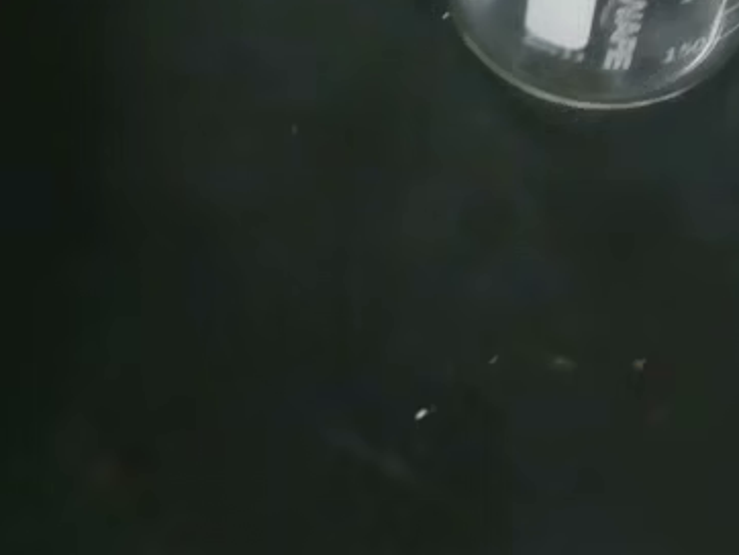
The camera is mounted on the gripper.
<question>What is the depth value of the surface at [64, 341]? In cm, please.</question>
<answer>21.7</answer>
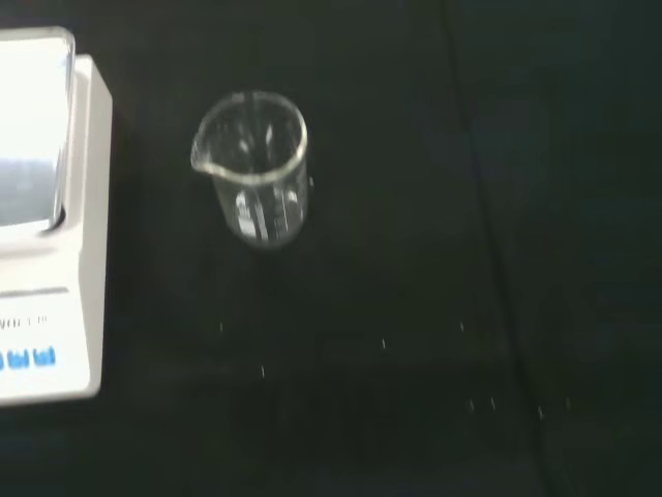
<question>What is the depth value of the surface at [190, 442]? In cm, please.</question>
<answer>41.4</answer>
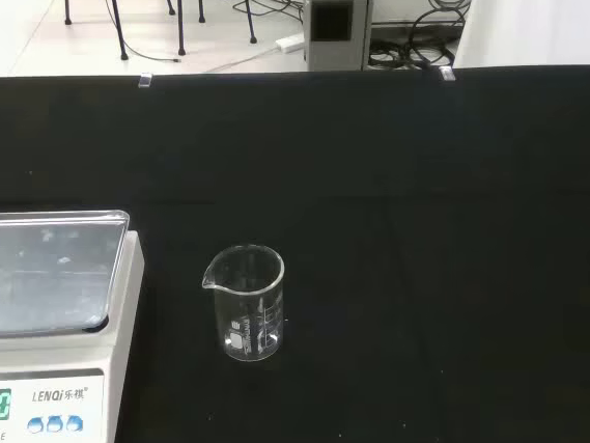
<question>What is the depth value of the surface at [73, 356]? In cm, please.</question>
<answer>54.5</answer>
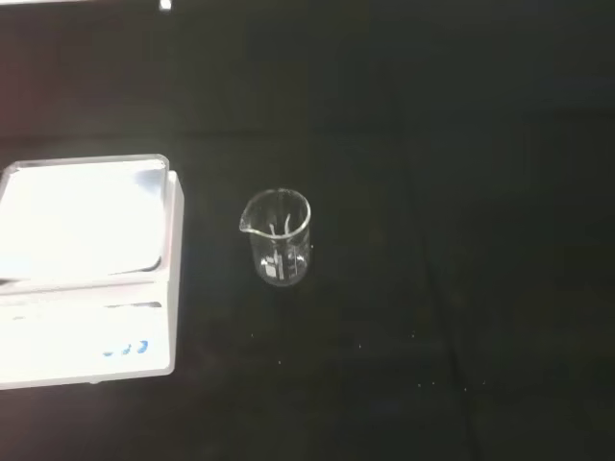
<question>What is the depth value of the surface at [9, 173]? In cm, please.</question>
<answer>66.8</answer>
